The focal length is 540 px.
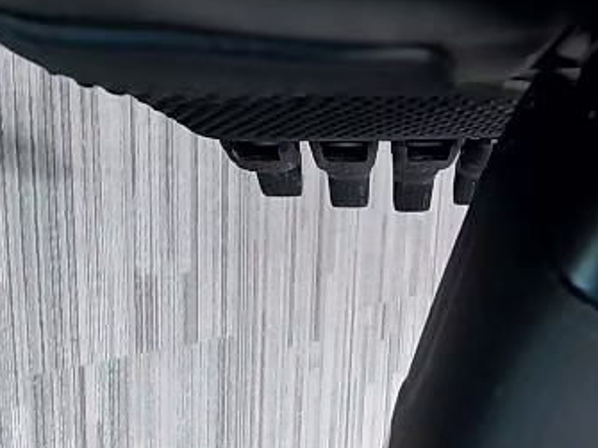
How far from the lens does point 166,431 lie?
0.843m

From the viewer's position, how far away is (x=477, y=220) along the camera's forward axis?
0.059 m

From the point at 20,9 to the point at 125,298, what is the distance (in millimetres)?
743

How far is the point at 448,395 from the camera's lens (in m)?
0.058

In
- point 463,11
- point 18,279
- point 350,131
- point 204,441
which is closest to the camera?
point 463,11

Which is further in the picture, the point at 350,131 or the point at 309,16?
the point at 350,131

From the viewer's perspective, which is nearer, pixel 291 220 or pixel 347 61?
pixel 347 61

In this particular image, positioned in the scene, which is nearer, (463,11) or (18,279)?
(463,11)

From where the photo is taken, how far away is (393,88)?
6.3cm

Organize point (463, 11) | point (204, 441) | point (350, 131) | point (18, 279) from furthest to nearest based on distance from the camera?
point (204, 441) → point (18, 279) → point (350, 131) → point (463, 11)

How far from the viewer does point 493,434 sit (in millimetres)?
54

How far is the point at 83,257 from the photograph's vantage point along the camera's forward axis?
2.361 feet

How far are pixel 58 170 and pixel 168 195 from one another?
14.5 cm

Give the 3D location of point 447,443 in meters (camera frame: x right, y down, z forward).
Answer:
(0.017, 0.025, 0.058)

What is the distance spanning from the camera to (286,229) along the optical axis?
964mm

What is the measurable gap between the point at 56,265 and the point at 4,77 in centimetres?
21.5

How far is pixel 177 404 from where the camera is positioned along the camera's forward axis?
851 mm

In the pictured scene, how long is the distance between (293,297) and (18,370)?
0.449 m

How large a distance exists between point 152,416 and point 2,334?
251mm

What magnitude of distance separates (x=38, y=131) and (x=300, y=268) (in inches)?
19.22

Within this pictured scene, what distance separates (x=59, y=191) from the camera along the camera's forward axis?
0.689 metres

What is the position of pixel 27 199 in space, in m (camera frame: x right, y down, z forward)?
(-0.300, -0.026, 0.666)

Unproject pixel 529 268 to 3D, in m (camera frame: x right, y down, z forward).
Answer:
(0.023, 0.004, 0.051)
